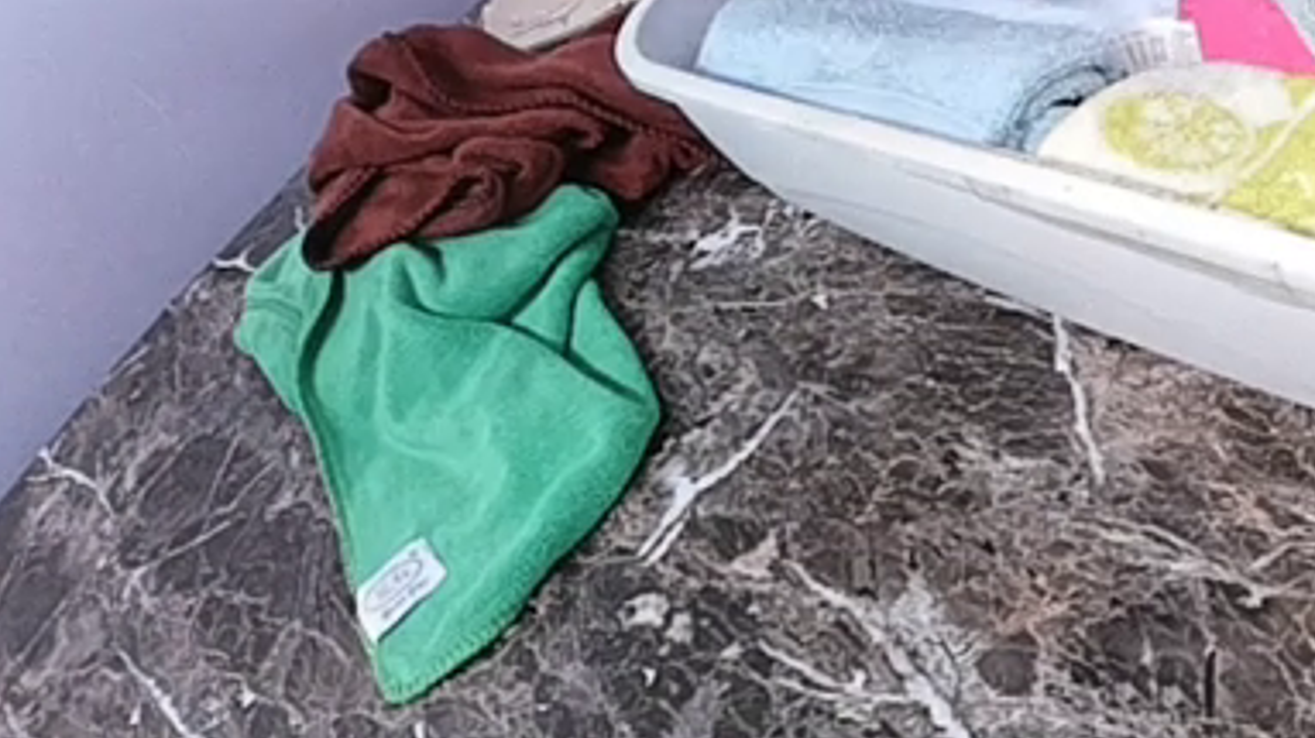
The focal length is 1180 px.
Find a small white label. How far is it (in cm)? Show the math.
Position in the image: (413, 574)
Edge pixels: (362, 619), (435, 556)
Span in pixels = √((435 - 362)² + (619 - 556)²) = 96 px
True span ≈ 3.3 cm
Distance = focal length · true span / span in pixels = 1180 · 3.3 / 96 = 40.6 cm
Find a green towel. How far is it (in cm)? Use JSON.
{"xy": [468, 386], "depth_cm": 40.8}
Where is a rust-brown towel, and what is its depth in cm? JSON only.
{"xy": [458, 128], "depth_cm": 44.0}
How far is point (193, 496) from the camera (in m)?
0.507
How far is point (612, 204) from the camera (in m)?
0.454
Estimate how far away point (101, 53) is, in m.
0.625
